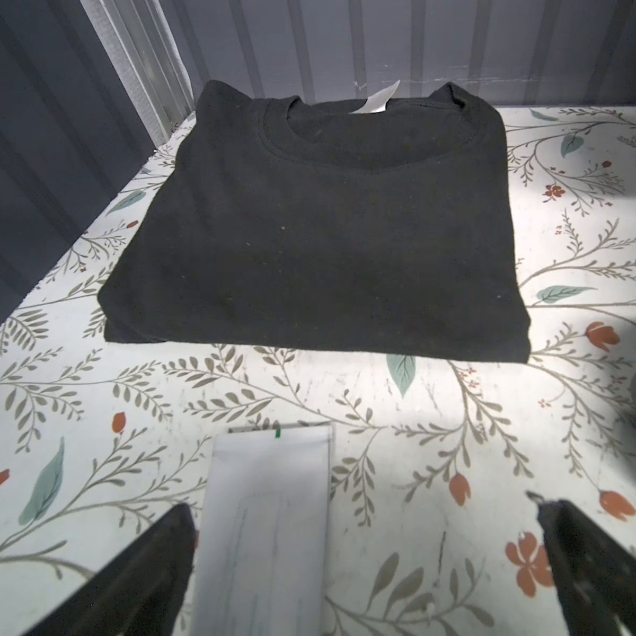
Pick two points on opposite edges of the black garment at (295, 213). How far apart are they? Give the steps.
True span ≈ 22.7 cm
Edge pixels: (150, 205), (511, 225)
Span in the image = sqrt((511 - 150)^2 + (225 - 205)^2) = 362 px
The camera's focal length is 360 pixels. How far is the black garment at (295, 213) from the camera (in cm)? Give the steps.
Depth = focal length * true span / span in the image = 360 * 22.7 / 362 = 22.6 cm
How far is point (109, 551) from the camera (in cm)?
13.5
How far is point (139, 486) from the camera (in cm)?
14.8
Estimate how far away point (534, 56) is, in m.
0.328
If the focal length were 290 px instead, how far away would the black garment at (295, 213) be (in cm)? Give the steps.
Depth = focal length * true span / span in the image = 290 * 22.7 / 362 = 18.2 cm
